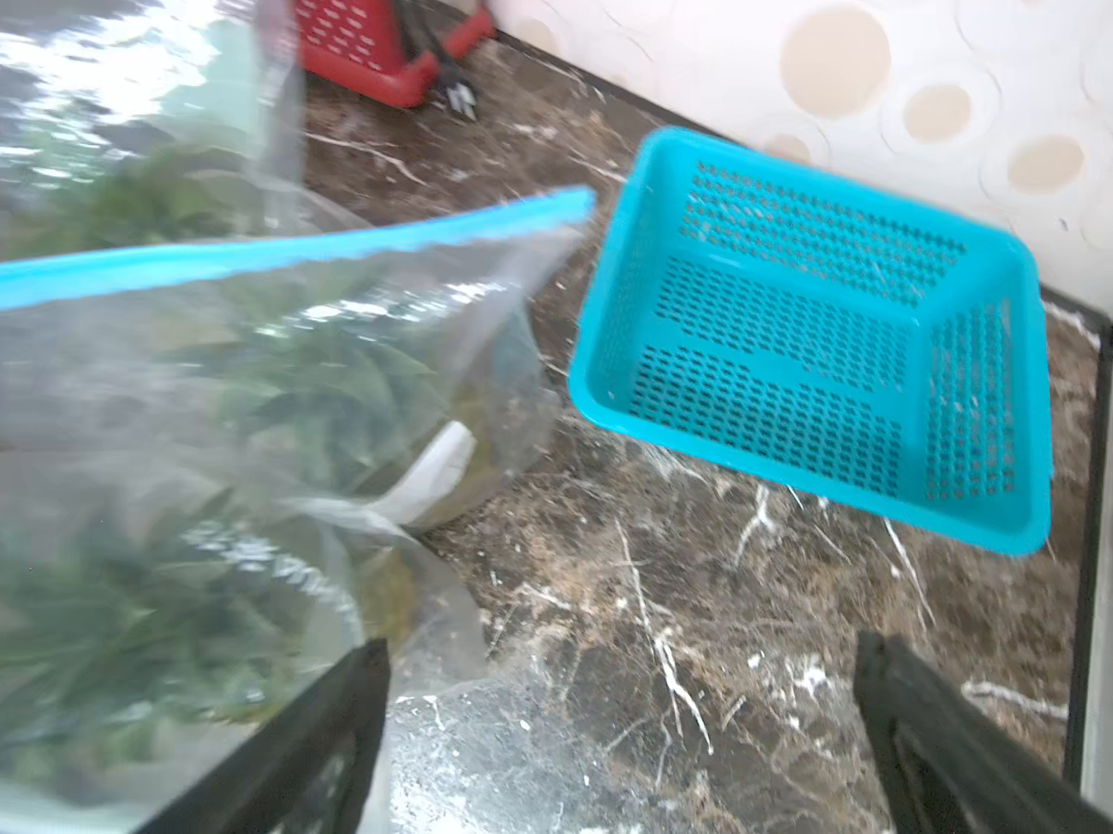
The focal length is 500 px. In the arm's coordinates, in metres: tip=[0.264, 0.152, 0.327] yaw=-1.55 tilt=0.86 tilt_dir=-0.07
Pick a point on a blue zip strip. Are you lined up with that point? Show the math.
Blue zip strip: pixel (65, 281)
Spot straight below the gripper: (583, 624)
Offset right in the picture ~ -0.162 m
Offset up in the picture ~ 0.090 m
Picture right, in the arm's axes = (cos(yaw), sin(yaw)) = (cos(-1.55), sin(-1.55)) = (0.021, -1.000)
Picture up, in the arm's axes = (-sin(yaw), cos(yaw)) = (1.000, 0.021)
Move = offset right * picture right + offset up * picture up = -0.162 * (0.021, -1.000) + 0.090 * (1.000, 0.021) = (0.087, 0.164) m
New position = tip + move = (0.264, 0.152) + (0.087, 0.164) = (0.351, 0.316) m
Distance to move = sqrt(0.087**2 + 0.164**2) = 0.186 m
Lined up (within 0.02 m)? 0.186 >= 0.02, so no
